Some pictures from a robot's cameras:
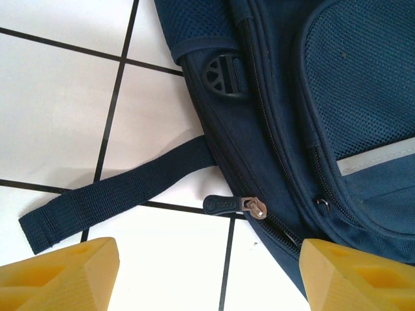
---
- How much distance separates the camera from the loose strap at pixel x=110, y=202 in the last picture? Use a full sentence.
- The camera is separated from the loose strap at pixel x=110, y=202 in the last picture by 16.8 cm.
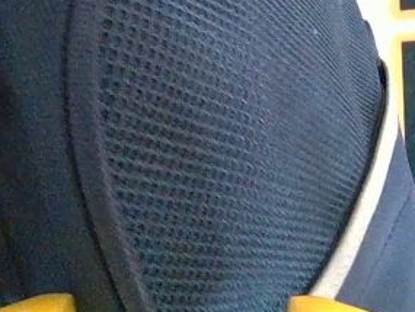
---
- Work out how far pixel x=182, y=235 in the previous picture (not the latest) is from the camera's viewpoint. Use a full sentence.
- Pixel x=182, y=235 in the previous picture (not the latest) appears at a camera distance of 18.1 cm.
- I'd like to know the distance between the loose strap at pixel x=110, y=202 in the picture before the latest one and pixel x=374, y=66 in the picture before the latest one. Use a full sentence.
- In the real scene, the loose strap at pixel x=110, y=202 in the picture before the latest one and pixel x=374, y=66 in the picture before the latest one are separated by 18.7 cm, point to point.
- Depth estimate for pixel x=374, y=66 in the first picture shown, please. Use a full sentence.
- Pixel x=374, y=66 in the first picture shown is at a depth of 15.5 cm.
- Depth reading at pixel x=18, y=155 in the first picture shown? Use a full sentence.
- The camera depth at pixel x=18, y=155 in the first picture shown is 16.5 cm.
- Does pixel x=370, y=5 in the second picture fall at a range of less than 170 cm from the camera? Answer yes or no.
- yes
